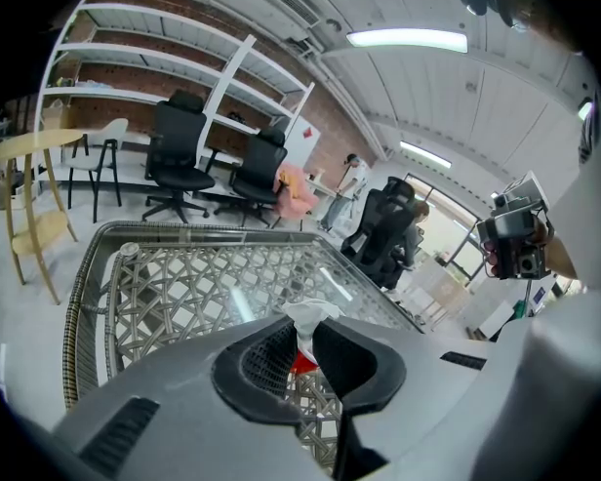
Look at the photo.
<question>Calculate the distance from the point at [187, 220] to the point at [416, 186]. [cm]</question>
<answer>564.8cm</answer>
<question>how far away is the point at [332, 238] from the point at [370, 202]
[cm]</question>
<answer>167.5cm</answer>
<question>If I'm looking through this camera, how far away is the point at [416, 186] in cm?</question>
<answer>384.1cm</answer>
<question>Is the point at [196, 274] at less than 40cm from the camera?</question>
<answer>yes</answer>
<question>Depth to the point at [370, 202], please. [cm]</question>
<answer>118.2cm</answer>
